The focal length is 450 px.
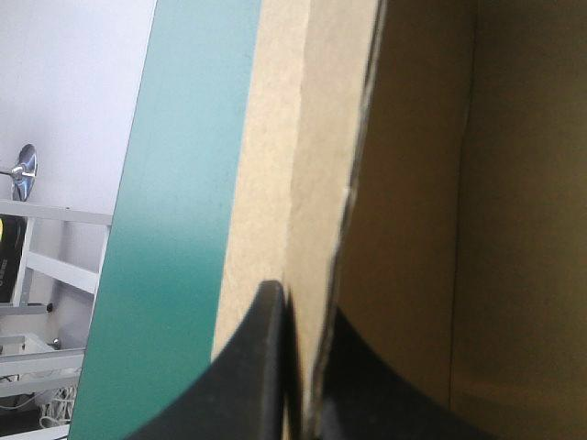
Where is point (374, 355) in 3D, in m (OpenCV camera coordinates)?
(0.015, 0.028, 0.081)

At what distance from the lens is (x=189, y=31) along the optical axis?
0.431 meters

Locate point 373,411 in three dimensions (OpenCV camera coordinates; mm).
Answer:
(12, 30, 64)

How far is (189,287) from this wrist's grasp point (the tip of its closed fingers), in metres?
0.281

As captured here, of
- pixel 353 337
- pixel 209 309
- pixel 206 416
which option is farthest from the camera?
pixel 209 309

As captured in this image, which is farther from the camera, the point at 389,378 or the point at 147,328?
the point at 147,328

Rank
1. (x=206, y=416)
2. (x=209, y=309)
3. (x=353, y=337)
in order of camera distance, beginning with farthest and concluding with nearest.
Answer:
(x=209, y=309) > (x=353, y=337) > (x=206, y=416)

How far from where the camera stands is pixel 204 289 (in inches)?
14.72

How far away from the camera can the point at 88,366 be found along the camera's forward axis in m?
0.456

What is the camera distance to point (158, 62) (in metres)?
0.456

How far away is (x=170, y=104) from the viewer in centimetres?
43.5

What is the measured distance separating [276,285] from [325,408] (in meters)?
0.047

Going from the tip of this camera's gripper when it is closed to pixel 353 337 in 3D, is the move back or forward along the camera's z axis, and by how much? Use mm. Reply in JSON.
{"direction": "back", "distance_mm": 32}

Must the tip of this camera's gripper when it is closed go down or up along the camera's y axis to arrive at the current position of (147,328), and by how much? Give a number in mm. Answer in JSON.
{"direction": "down", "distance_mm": 87}

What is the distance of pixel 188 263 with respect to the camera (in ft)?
1.275

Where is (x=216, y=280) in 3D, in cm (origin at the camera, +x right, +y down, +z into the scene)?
(-5.8, 6.7, 36.6)

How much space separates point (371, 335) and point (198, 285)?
0.800 ft

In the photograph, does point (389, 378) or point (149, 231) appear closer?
point (389, 378)

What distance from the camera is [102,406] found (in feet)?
1.424

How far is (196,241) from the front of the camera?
38.7 cm

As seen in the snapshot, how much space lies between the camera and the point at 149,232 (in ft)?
1.401

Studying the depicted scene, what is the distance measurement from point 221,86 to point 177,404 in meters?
0.353

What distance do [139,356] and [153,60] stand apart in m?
0.287

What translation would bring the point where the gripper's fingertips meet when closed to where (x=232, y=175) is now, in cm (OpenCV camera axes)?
(-4.8, -5.0, 25.2)

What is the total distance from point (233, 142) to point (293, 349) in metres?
0.301

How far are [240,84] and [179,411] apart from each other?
340 millimetres

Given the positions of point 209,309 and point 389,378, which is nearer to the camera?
point 389,378
